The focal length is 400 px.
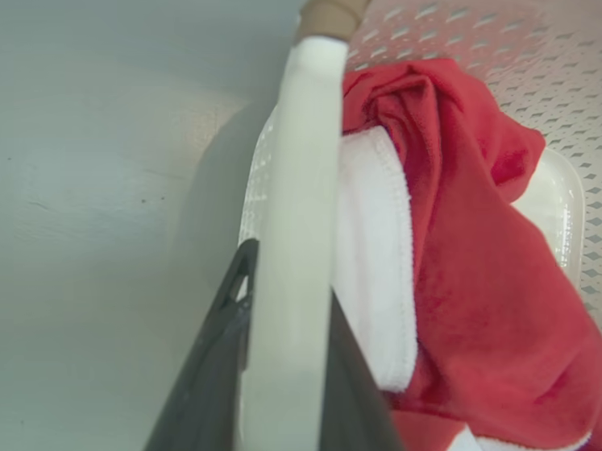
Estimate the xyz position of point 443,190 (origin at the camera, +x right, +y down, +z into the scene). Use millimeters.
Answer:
(45, -11, 129)

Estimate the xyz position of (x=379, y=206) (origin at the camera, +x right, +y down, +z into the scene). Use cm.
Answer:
(2.3, -0.6, 12.0)

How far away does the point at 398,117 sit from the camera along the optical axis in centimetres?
13.2

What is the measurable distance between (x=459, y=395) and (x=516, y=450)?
0.034m

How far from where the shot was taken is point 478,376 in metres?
0.122

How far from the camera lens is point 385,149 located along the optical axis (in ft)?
0.408

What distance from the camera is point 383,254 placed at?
0.120m

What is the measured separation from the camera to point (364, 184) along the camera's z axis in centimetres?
12.1

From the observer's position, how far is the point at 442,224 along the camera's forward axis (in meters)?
0.129

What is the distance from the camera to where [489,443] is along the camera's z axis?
12.9 cm

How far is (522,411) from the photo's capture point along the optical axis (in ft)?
0.414

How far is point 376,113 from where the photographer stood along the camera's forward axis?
0.449 ft

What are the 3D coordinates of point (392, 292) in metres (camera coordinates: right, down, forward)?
(0.028, 0.020, 0.120)
